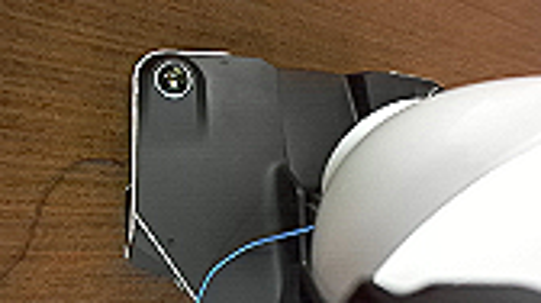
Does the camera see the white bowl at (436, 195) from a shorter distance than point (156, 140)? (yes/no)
yes
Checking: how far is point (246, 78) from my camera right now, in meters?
0.487 m
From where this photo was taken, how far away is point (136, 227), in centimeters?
38.1 cm
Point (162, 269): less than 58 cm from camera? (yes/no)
yes
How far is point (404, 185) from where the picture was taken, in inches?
5.3 in
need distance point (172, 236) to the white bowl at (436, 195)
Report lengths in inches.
13.5 in
